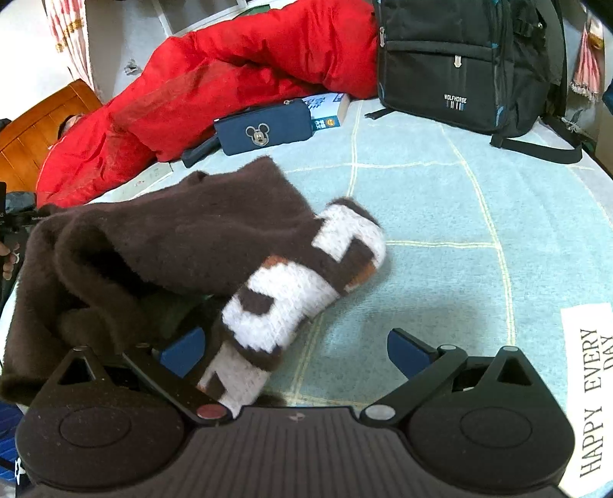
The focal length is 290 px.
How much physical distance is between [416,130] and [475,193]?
19.2cm

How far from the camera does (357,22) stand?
406 millimetres

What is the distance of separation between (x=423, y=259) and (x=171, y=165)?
63.7 cm

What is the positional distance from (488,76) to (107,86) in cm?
217.2

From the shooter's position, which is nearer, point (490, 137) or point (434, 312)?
point (434, 312)

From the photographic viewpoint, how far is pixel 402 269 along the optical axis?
229 mm

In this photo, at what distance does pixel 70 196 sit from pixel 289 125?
0.76m

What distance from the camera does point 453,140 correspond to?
0.35 m

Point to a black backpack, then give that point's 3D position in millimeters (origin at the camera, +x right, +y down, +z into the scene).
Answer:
(467, 65), at (263, -308, 304)

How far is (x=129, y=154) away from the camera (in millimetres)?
624

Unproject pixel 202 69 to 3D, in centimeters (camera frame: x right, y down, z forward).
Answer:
(-19.9, -40.5, 47.2)

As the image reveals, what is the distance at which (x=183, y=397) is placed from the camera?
0.06 meters

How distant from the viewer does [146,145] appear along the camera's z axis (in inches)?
23.85

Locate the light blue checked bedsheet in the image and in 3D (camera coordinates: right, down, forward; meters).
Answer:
(441,238), at (0.132, -0.024, 0.240)

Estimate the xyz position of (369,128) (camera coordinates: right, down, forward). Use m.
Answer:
(0.122, -0.232, 0.440)

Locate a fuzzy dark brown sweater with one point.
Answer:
(199,238)

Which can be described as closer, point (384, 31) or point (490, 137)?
point (490, 137)

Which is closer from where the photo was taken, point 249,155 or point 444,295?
point 444,295

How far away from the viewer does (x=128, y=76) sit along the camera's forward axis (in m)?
1.53

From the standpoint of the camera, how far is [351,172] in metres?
0.35
